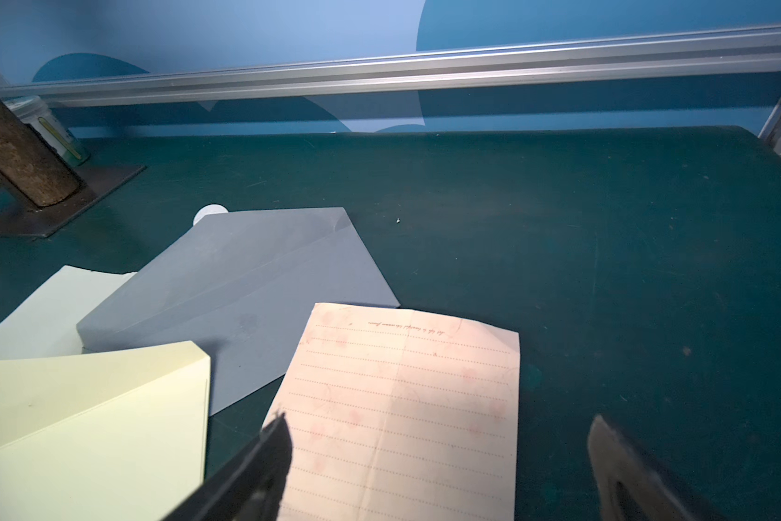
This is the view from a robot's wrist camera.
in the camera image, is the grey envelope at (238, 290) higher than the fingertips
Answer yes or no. Yes.
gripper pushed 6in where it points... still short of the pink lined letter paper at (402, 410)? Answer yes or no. No
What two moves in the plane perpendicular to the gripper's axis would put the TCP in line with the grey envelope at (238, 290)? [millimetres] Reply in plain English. The in-plane displacement from the gripper axis to the grey envelope at (238, 290) amounts to 170mm to the left and 53mm down.
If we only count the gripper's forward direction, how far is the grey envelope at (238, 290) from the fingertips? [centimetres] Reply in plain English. To be level with the grey envelope at (238, 290), the gripper must still advance 16.6cm.
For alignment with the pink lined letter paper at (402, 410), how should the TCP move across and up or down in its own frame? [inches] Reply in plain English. Aligning the claw with the pink lined letter paper at (402, 410) in gripper coordinates takes 0.8in to the left and 2.8in down.
